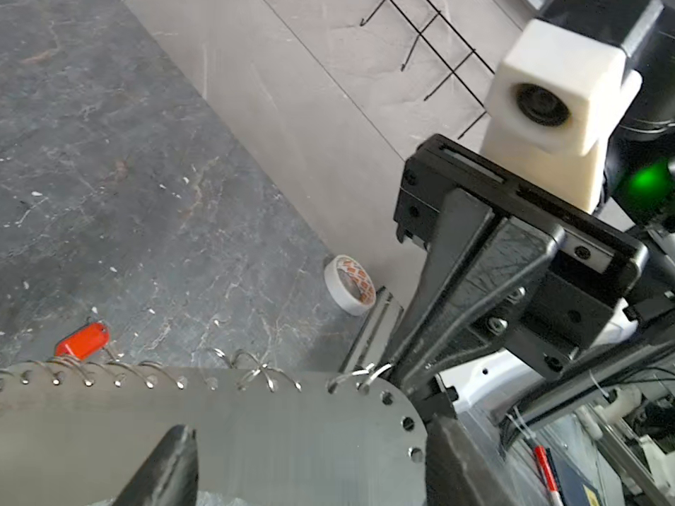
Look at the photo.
1. Tell which is farther away: point <37, 47> or point <396, 423>.
point <37, 47>
2. depth from camera for point <107, 168>
[meters] No need to be exact.
0.55 meters
3. In this picture, how far from the camera is point <560, 393>? [meters] No need to be exact.
0.81 meters
4. Can you see whether point <662, 431> or point <466, 61> is farther from the camera?
point <662, 431>
